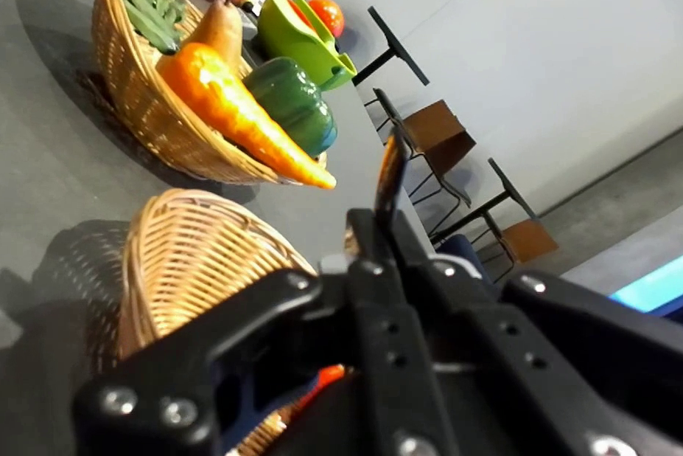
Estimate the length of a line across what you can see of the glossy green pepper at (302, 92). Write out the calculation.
Actual span ≈ 7.4 cm
Opposite edges: (271, 59), (337, 130)
Span in pixels = √((337 − 271)² + (130 − 59)²) = 97 px
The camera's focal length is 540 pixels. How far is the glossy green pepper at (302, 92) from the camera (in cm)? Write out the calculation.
Distance from the camera = focal length × actual span / span in pixels = 540 × 7.4 / 97 = 41.2 cm
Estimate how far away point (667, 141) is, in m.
3.575
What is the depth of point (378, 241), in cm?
14.5
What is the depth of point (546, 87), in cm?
325.0
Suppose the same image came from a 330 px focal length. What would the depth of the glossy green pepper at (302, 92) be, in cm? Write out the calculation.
Distance from the camera = focal length × actual span / span in pixels = 330 × 7.4 / 97 = 25.2 cm
